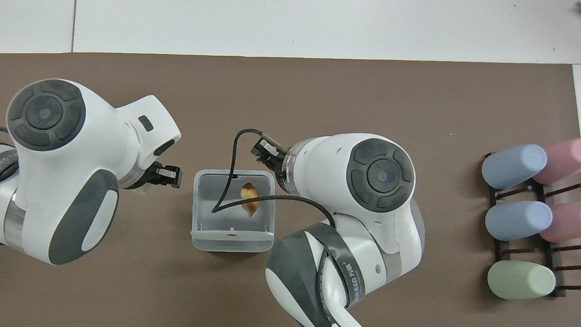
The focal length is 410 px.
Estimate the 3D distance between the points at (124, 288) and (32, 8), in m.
0.681
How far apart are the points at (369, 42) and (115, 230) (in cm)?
71.0
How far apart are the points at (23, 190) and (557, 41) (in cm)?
114.9
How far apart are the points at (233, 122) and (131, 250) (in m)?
0.356
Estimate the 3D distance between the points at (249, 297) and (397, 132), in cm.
48.8
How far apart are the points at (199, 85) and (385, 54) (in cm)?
43.0
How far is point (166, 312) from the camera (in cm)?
85.3
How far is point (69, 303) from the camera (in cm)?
84.8
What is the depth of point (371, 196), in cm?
39.0
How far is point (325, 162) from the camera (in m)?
0.422
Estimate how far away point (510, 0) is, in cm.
96.8
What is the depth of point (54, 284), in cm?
84.9
